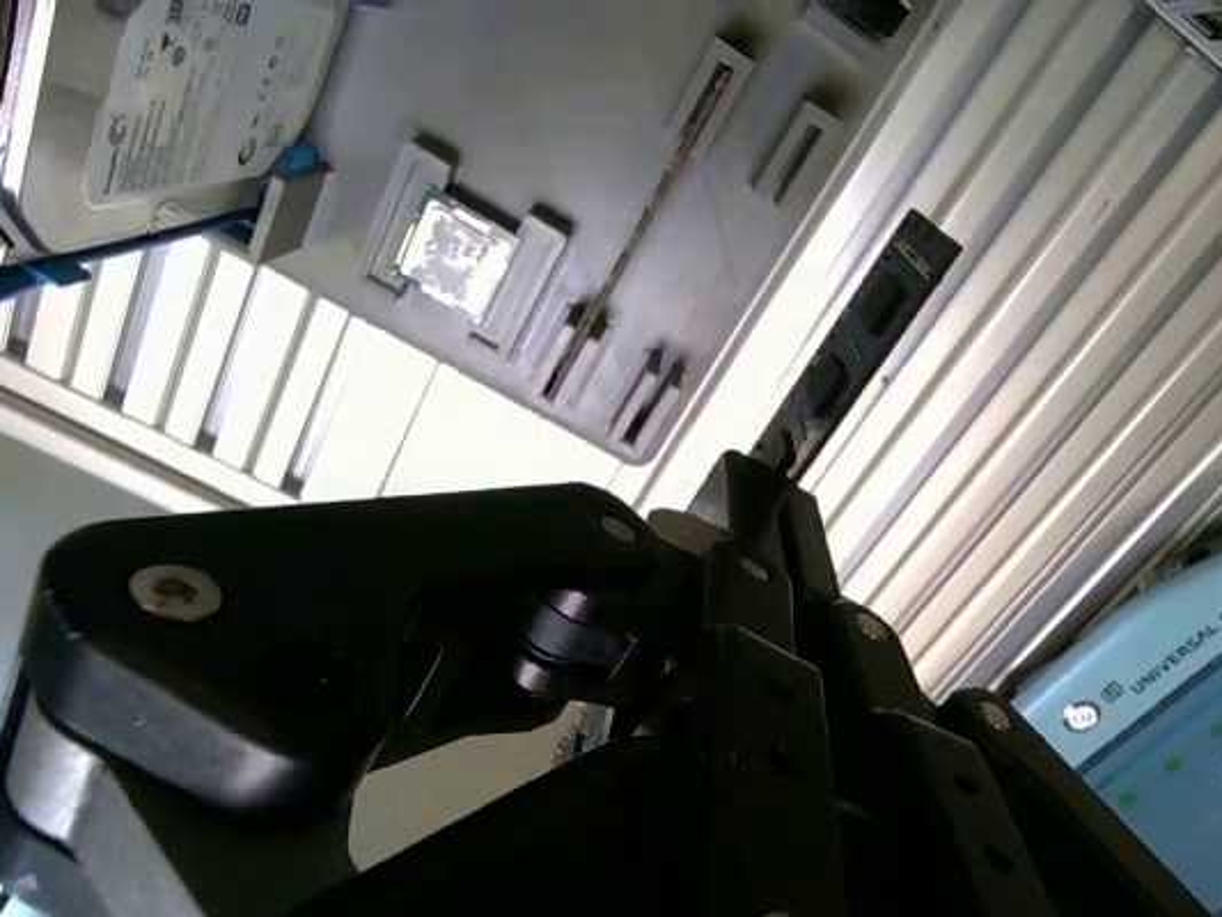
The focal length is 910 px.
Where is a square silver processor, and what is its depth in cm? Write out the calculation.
Location: (457, 253)
Opposite edges: (408, 230), (500, 281)
Apparent size = √((500 - 408)² + (281 - 230)²) = 105 px
Real size ≈ 3.8 cm
Depth = focal length · real size / apparent size = 910 · 3.8 / 105 = 32.9 cm
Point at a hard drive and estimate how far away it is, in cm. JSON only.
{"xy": [143, 113], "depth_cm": 23.1}
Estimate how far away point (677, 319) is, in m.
0.358
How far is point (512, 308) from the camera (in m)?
0.349
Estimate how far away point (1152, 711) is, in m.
0.409
